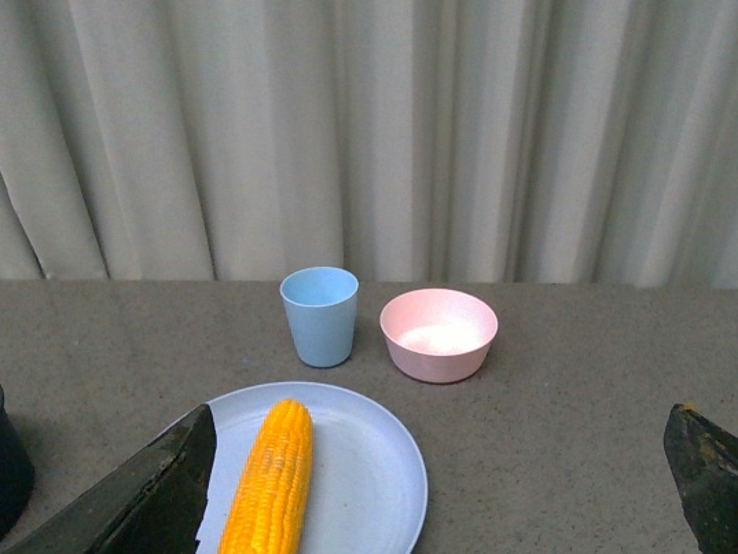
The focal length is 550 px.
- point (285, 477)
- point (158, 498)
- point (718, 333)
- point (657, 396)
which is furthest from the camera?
point (718, 333)

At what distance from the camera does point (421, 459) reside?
0.41 metres

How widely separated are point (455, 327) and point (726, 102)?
0.39m

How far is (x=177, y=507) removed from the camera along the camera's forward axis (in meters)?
0.08

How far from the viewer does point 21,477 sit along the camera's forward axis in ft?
1.37

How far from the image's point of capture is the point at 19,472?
16.52 inches

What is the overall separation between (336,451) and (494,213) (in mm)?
370

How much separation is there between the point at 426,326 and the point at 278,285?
0.715 feet

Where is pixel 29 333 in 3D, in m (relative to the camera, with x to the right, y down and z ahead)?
(-0.388, 0.065, 0.631)

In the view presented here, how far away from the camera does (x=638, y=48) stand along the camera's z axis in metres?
0.60

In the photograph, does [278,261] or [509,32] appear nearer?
[509,32]

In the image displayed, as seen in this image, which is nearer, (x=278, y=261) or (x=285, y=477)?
(x=285, y=477)

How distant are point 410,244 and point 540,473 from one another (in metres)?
0.35

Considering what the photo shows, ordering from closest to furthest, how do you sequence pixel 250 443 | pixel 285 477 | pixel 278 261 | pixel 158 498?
pixel 158 498, pixel 285 477, pixel 250 443, pixel 278 261

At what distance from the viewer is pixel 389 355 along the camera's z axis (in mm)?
581

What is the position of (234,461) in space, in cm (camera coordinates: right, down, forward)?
(-11.0, 15.0, 44.3)

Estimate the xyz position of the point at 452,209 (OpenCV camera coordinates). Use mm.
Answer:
(109, -87, 713)

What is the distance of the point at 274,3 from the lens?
55.1 cm

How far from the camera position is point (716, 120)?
0.60 metres

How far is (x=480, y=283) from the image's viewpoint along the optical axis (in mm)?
719

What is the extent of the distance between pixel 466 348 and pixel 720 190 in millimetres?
388

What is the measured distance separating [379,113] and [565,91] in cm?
21.3

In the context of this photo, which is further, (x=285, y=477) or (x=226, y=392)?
(x=226, y=392)
